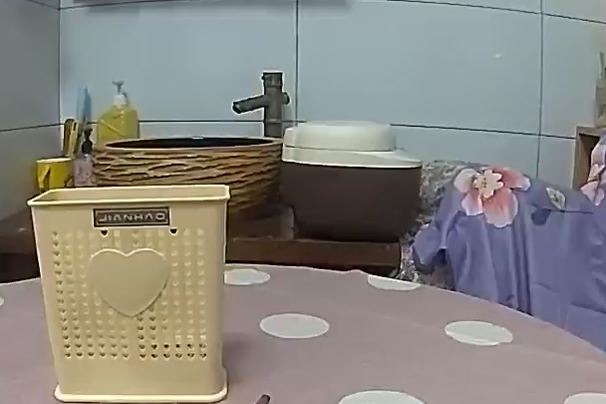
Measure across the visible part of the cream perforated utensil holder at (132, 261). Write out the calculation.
Real span: about 13.1 cm
Opposite edges: (43, 295), (222, 293)
Span in pixels = sqrt((222 - 43)^2 + (295 - 293)^2) = 179 px
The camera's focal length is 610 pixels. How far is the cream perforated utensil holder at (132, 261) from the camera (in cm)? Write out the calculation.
Distance = focal length * real span / span in pixels = 610 * 13.1 / 179 = 44.6 cm
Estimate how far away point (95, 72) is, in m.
1.44
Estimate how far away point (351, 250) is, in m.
0.99
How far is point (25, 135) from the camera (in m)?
1.29
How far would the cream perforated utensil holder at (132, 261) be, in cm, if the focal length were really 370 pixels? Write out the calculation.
Distance = focal length * real span / span in pixels = 370 * 13.1 / 179 = 27.1 cm
